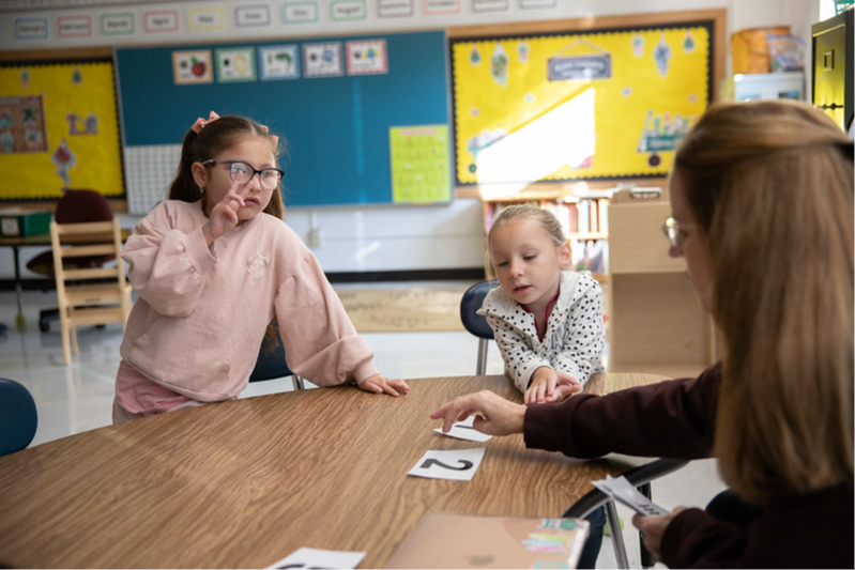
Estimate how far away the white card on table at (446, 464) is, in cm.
110.9
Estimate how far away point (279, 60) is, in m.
6.344
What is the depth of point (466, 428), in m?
1.247
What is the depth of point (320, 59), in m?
6.301
